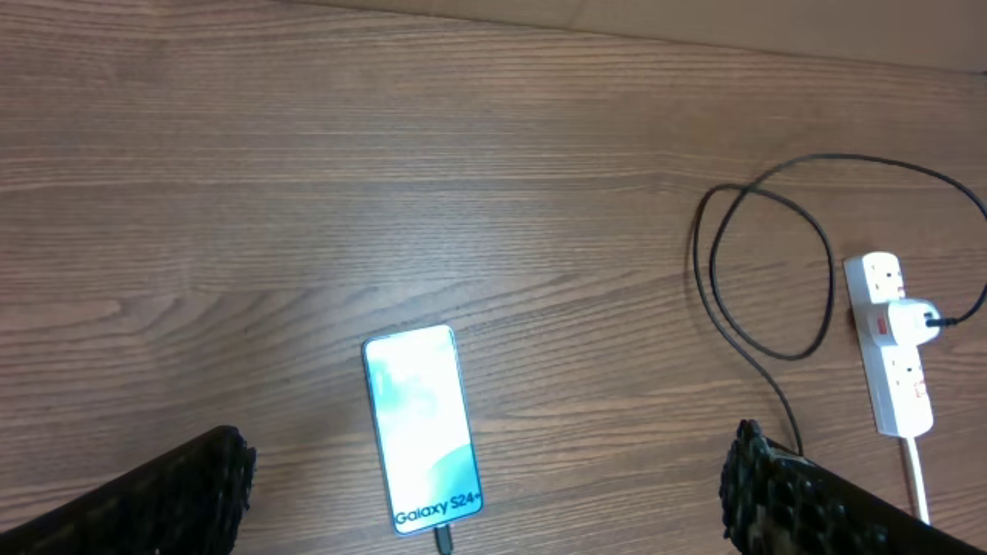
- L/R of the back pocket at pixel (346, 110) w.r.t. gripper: Not in this picture.
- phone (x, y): (420, 424)
